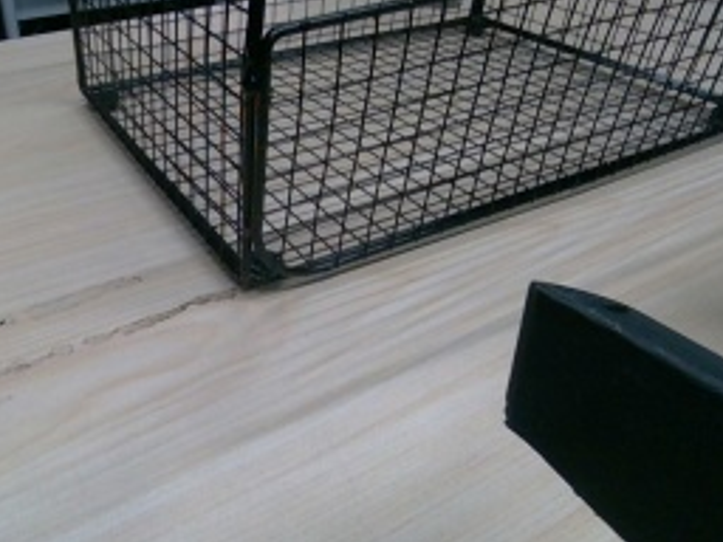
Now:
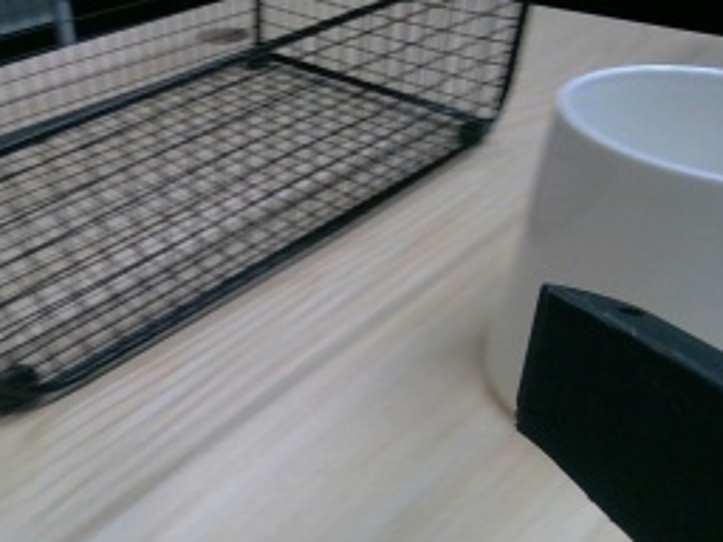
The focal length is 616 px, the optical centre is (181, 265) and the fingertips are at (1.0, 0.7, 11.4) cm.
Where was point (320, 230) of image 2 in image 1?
[560, 181]
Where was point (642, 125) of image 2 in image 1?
out of view
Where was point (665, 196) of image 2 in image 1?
out of view
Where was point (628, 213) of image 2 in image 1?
out of view
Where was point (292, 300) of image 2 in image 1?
[529, 241]
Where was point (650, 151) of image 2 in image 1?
out of view
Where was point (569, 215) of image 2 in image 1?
out of view
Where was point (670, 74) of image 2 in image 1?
out of view
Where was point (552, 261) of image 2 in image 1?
out of view
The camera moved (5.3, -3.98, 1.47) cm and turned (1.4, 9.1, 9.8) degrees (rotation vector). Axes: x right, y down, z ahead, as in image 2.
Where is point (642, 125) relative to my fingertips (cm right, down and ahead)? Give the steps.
Same point in image 1: out of view, so can't triangulate
Depth by eye ≈ 18.6 cm
Right of the camera ≈ 14.1 cm
Down from the camera ≈ -4.3 cm
Offset = (right, down, depth) − fingertips = (14.1, -4.3, 18.6) − (1.0, 0.7, 11.4) = (13.1, -5.0, 7.2) cm
Would the fingertips close on that exact spot? no
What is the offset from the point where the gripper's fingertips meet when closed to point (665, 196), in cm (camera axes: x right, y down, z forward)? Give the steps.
Same point in image 1: out of view, so can't triangulate
Depth by eye ≈ 13.6 cm
Right of the camera = (x − centre x) × depth / focal length = (665 − 181) × 13.6 / 616 = 10.7 cm
Down from the camera = (y − centre y) × depth / focal length = (196 − 265) × 13.6 / 616 = -1.5 cm
Offset = (right, down, depth) − fingertips = (10.7, -1.5, 13.6) − (1.0, 0.7, 11.4) = (9.7, -2.2, 2.2) cm
Would the fingertips close on that exact spot? no
